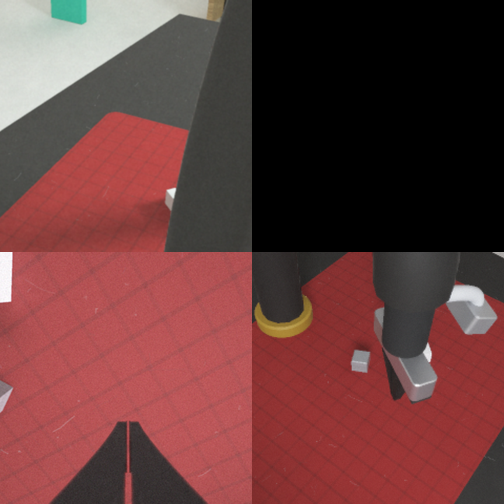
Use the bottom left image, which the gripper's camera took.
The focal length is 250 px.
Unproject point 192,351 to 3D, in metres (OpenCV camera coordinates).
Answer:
(0.046, -0.018, 0.174)

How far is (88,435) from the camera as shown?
20.0 centimetres

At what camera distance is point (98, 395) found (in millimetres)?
188

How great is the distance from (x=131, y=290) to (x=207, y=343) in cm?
6.2

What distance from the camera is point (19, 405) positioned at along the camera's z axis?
0.634 ft

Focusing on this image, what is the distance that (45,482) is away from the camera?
21.7 cm

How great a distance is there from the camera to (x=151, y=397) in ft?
0.612

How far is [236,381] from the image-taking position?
179 millimetres

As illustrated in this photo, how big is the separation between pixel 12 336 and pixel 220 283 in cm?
14.4

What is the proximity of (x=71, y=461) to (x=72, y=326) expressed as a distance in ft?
0.368

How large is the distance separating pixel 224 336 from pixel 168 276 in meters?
0.055

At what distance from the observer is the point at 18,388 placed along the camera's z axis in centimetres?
18.9

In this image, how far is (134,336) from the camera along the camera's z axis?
0.564ft

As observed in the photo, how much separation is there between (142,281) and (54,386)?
0.097 m

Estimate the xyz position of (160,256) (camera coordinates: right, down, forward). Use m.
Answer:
(0.022, -0.075, 0.155)

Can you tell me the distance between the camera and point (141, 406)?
7.45 inches

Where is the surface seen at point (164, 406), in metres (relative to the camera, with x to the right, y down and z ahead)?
(0.029, 0.021, 0.188)
